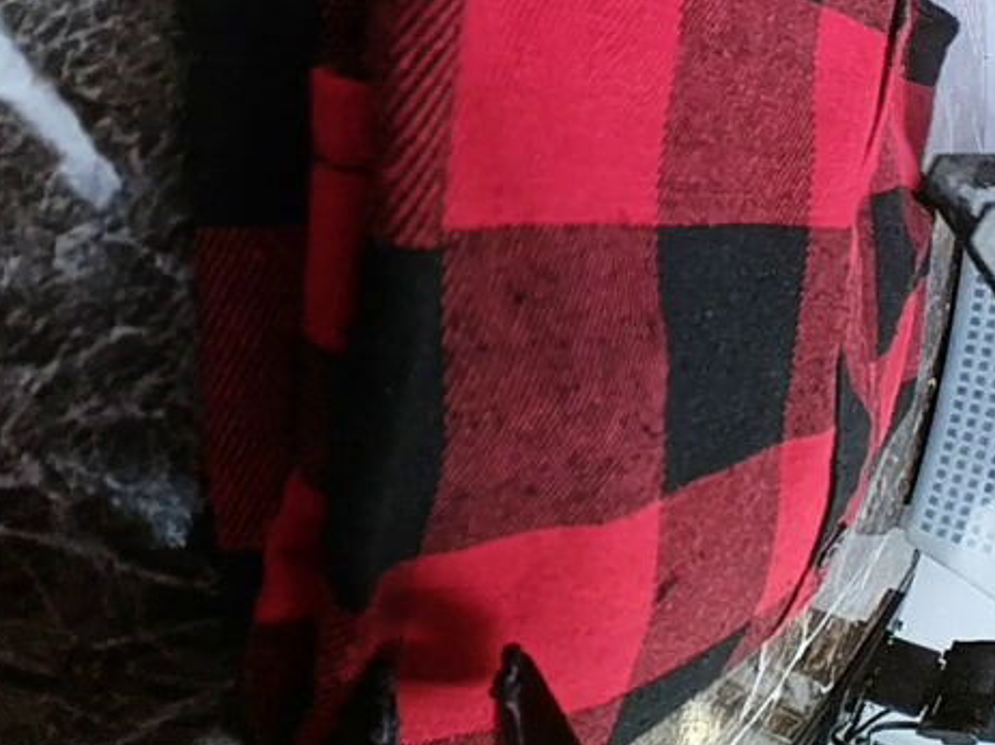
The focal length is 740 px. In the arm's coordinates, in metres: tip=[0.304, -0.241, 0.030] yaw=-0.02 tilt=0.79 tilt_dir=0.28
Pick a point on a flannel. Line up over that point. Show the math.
Flannel: at (564, 232)
Going straight down, the gripper lands at: (450, 685)
Gap right in the picture ≈ 0.012 m
Gap up in the picture ≈ 0.061 m
Picture right, in the arm's axes = (cos(yaw), sin(yaw)) = (cos(-0.02), sin(-0.02)) = (1.000, -0.020)
Picture up, in the arm's axes = (-sin(yaw), cos(yaw)) = (0.020, 1.000)
Move = gap right * picture right + gap up * picture up = 0.012 * (1.000, -0.020) + 0.061 * (0.020, 1.000) = (0.013, 0.061) m
Target = tip + move = (0.304, -0.241) + (0.013, 0.061) = (0.317, -0.180) m
Length of the move = sqrt(0.013^2 + 0.061^2) = 0.062 m
Lined up before moving (within 0.02 m)? 0.062 >= 0.02, so no
